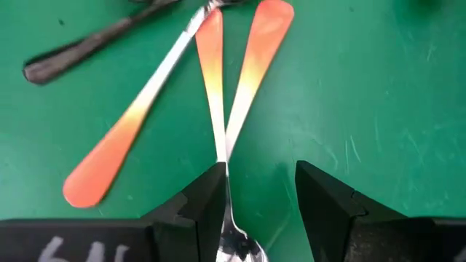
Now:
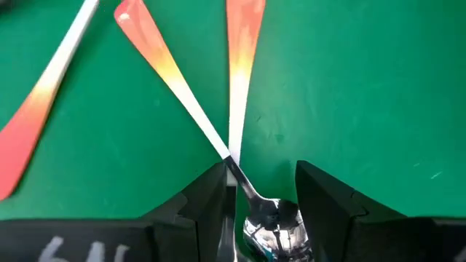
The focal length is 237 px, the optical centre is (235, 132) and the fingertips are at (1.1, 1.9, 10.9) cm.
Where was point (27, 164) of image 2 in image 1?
[116, 175]
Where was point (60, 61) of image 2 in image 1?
[154, 85]
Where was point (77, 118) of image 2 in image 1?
[162, 136]
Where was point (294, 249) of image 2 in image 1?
out of view
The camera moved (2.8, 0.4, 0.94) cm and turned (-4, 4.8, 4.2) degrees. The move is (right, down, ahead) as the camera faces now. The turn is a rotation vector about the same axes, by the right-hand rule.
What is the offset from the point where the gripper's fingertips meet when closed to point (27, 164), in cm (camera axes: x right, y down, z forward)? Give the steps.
Same point in image 1: (116, 175)
Lens distortion: small
With the camera's turn undone = (116, 175) rotated by (4, -4.8, -4.2) degrees = (95, 169)
Disparity in x = 95 - 27 = 68 px
Pixels from centre = 95 - 235 = -140 px
Depth = (focal length * move right - pixels from centre * move ahead) / disparity = (237 * 2.8 - (-140) * 0.94) / 68 = (663.6 - (-131.6)) / 68 = 795.2 / 68 = 11.7 cm
Right of the camera = (x - centre x) * depth / focal length = (27 - 235) * 11.7 / 237 = -10.3 cm
Down from the camera = (y - centre y) * depth / focal length = (164 - 132) * 11.7 / 237 = 1.6 cm
Offset = (right, down, depth) - fingertips = (-10.3, 1.6, 11.7) - (1.1, 1.9, 10.9) = (-11.4, -0.3, 0.8) cm
Between the fingers? no
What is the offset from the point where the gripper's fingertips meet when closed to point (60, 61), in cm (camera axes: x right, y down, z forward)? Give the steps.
Same point in image 1: (154, 85)
Lens distortion: small
With the camera's turn undone = (154, 85) rotated by (4, -4.8, -4.2) degrees = (126, 73)
Disparity in x = 126 - 60 = 66 px
Pixels from centre = 126 - 235 = -109 px
Depth = (focal length * move right - pixels from centre * move ahead) / disparity = (237 * 2.8 - (-109) * 0.94) / 66 = (663.6 - (-102.46)) / 66 = 766.06 / 66 = 11.6 cm
Right of the camera = (x - centre x) * depth / focal length = (60 - 235) * 11.6 / 237 = -8.6 cm
Down from the camera = (y - centre y) * depth / focal length = (61 - 132) * 11.6 / 237 = -3.5 cm
Offset = (right, down, depth) - fingertips = (-8.6, -3.5, 11.6) - (1.1, 1.9, 10.9) = (-9.7, -5.4, 0.7) cm
Between the fingers? no
